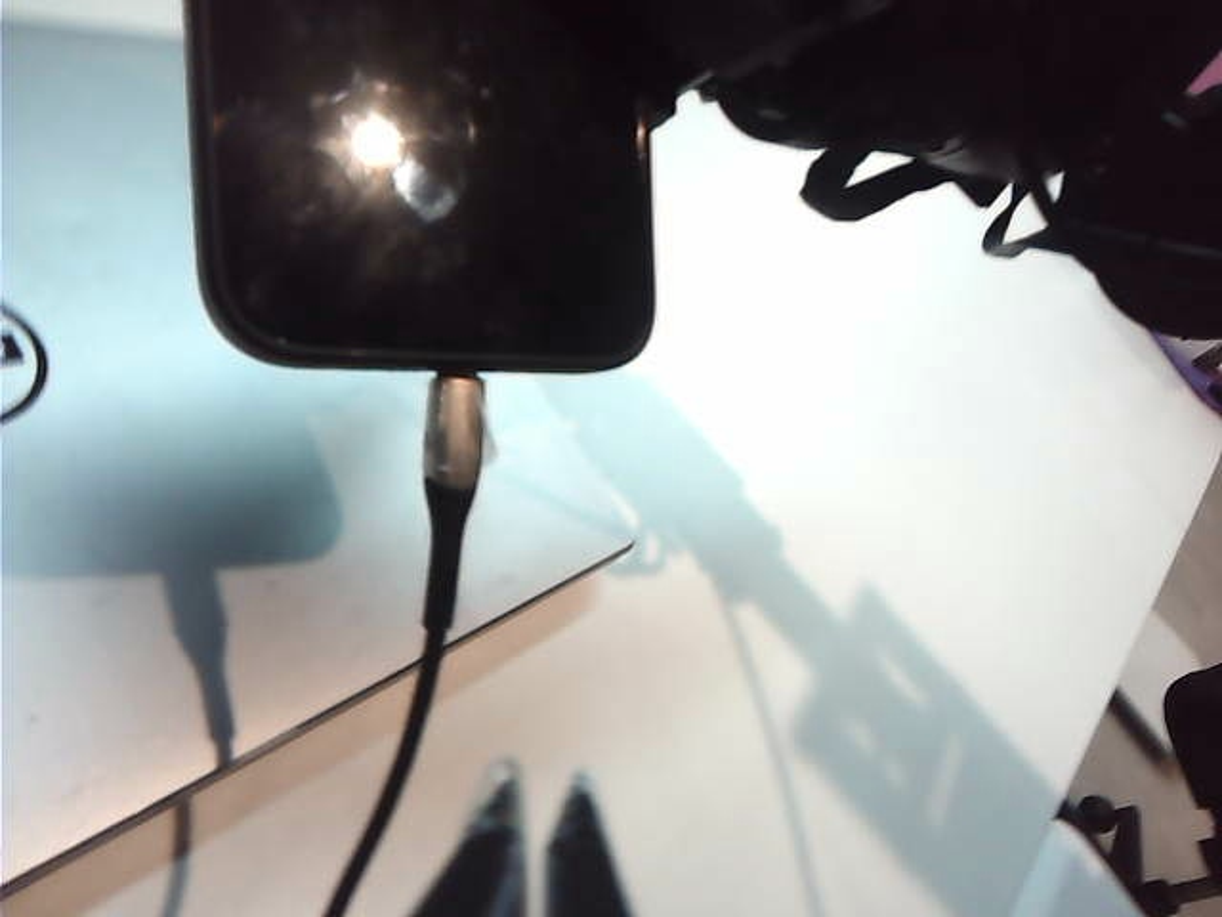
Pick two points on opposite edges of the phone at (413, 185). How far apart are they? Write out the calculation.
Real size ≈ 7.7 cm
Endpoints: (195, 185), (648, 185)
Apparent size = 648 - 195 = 453 px
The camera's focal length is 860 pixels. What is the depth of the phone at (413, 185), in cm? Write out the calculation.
Distance = focal length · real size / apparent size = 860 · 7.7 / 453 = 14.6 cm
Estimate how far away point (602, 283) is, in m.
0.158
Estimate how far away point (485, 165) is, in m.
0.146
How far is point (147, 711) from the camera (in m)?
0.187
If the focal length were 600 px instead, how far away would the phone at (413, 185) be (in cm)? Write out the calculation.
Distance = focal length · real size / apparent size = 600 · 7.7 / 453 = 10.2 cm
